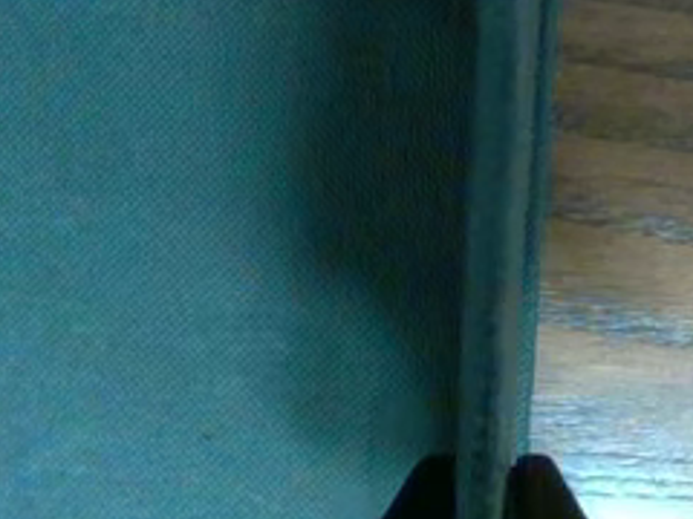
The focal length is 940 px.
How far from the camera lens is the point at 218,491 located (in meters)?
0.15

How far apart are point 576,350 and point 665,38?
0.05 m

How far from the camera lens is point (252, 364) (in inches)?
5.74

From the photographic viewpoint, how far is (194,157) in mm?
143

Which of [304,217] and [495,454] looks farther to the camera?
[304,217]

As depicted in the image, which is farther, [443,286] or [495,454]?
[443,286]

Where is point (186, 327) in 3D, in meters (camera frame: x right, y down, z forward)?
(-0.023, 0.010, 0.147)

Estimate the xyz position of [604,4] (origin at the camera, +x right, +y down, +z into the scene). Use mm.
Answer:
(37, -37, 130)

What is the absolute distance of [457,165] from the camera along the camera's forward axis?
0.447ft

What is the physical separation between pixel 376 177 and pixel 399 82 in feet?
0.05

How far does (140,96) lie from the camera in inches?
5.63

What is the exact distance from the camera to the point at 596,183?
133 mm

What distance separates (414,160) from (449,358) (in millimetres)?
30

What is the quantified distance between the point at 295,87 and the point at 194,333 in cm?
4.0

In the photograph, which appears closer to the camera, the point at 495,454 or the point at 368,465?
the point at 495,454

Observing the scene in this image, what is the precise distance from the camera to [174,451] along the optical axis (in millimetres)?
149

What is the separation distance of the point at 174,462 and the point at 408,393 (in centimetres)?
3.7

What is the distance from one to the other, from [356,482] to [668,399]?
0.05 meters

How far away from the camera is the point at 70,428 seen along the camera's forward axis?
15.1 centimetres

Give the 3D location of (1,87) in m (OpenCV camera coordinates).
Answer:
(-0.051, -0.026, 0.146)

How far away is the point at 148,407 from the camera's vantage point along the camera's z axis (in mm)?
149
